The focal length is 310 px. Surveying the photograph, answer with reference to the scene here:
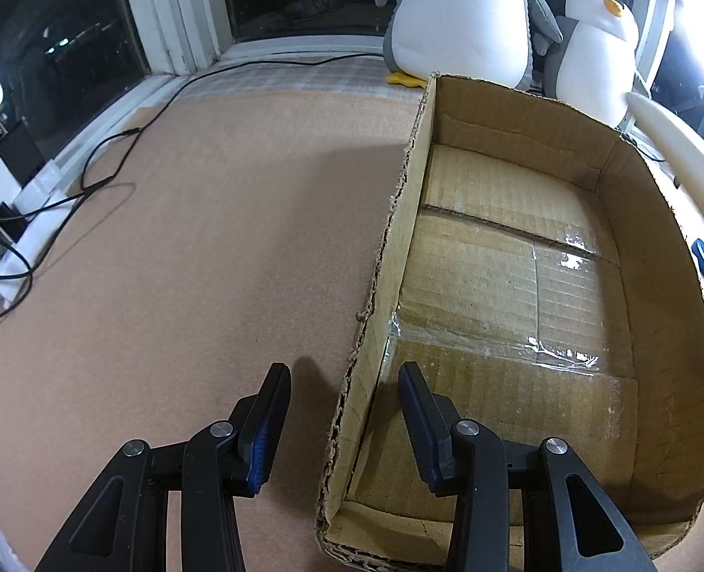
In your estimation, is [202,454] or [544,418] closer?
[202,454]

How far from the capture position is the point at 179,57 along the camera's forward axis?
337mm

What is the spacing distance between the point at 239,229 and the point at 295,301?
65mm

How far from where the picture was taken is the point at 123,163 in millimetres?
237

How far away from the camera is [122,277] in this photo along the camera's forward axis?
6.46 inches

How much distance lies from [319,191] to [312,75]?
0.23m

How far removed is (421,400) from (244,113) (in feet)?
0.99

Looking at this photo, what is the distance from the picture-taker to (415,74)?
0.911ft

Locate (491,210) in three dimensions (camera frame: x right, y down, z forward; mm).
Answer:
(88, -48, 175)

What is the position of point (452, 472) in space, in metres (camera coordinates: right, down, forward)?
(0.026, 0.047, 0.065)

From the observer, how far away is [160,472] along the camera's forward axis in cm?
6.0

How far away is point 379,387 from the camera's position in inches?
4.88

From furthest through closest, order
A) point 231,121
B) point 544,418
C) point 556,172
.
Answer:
point 231,121 → point 556,172 → point 544,418

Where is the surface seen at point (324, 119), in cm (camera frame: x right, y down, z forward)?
(-2.4, -14.9, 24.4)

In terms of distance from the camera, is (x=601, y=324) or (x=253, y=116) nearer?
(x=601, y=324)

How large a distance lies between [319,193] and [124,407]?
0.18m

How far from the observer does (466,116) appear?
193mm

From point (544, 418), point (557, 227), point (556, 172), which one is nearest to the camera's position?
point (544, 418)

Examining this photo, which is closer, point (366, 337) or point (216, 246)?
point (366, 337)

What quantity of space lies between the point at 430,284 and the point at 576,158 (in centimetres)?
17.5

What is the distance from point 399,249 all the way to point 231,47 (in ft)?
1.73

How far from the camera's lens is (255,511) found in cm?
10.1

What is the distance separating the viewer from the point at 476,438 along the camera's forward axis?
0.07 m
